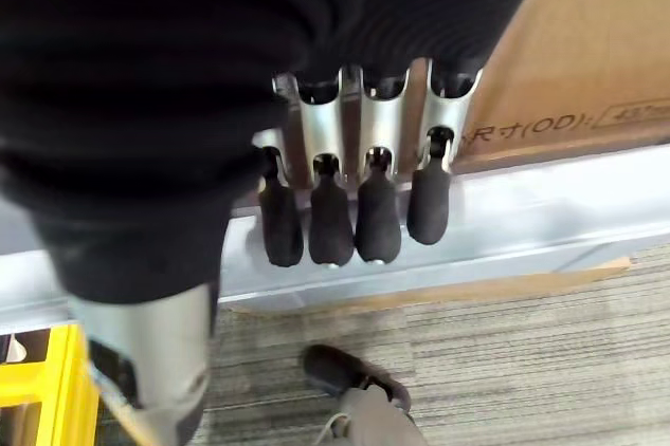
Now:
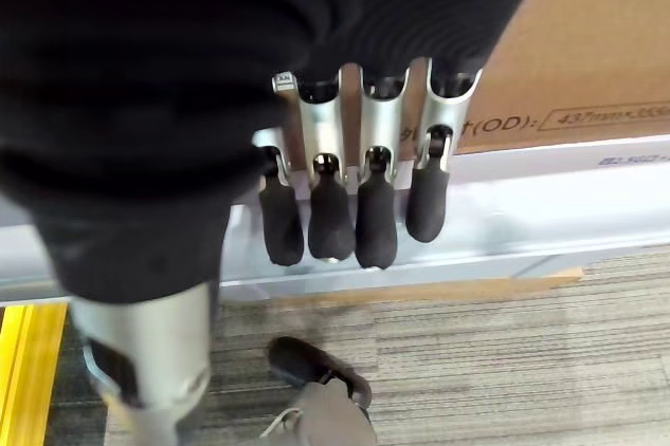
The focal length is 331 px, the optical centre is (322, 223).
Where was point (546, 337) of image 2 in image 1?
[591, 333]
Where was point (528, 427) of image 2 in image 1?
[578, 427]
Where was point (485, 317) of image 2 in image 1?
[523, 315]
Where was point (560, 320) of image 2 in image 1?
[604, 314]
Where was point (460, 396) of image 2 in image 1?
[504, 398]
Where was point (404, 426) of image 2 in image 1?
[447, 431]
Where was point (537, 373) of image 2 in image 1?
[583, 371]
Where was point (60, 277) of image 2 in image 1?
on the gripper
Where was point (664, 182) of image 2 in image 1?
out of view
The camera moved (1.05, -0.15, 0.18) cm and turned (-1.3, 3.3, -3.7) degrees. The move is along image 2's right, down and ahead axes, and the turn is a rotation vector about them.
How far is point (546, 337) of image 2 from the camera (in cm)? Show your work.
Match in image 1: (591, 333)
Lens distortion: small
Corrected for the turn = (591, 333) rotated by (1.3, -3.3, 3.7) degrees = (552, 336)
Shift in x = 552 − 546 = 6 px, too small to triangulate
Depth by eye ≈ 52.9 cm
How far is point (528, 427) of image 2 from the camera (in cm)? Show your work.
Match in image 1: (578, 427)
Lens distortion: small
Corrected for the turn = (578, 427) rotated by (1.3, -3.3, 3.7) degrees = (533, 424)
Shift in x = 533 − 528 = 5 px, too small to triangulate
Depth by eye ≈ 50.2 cm
